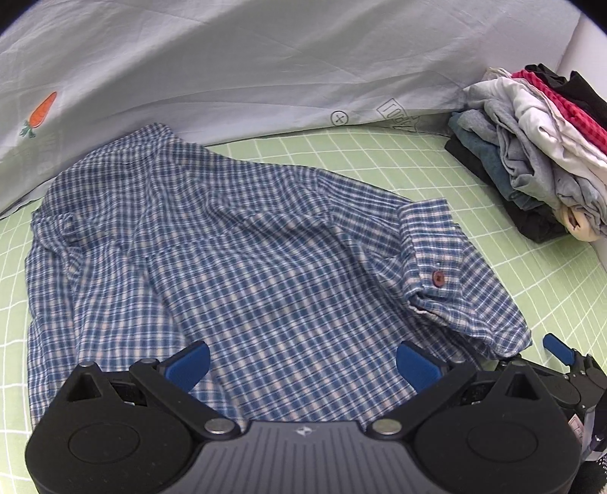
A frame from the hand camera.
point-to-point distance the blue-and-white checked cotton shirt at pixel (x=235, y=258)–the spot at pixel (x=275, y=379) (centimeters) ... 10.6
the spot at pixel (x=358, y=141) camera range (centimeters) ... 39.3
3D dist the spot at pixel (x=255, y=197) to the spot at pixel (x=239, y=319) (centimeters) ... 14.2
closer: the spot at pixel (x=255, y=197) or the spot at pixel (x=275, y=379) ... spot at pixel (x=275, y=379)
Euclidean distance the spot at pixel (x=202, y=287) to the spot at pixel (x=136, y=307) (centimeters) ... 5.7
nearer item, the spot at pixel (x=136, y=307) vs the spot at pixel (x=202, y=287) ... spot at pixel (x=136, y=307)
